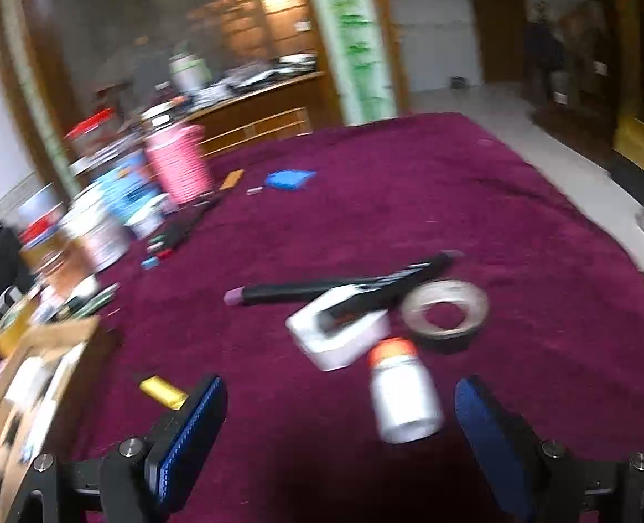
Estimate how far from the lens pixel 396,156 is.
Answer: Depth: 49.8 cm.
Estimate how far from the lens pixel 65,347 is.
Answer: Depth: 32.5 cm.
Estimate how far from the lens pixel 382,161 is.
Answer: Depth: 49.3 cm.
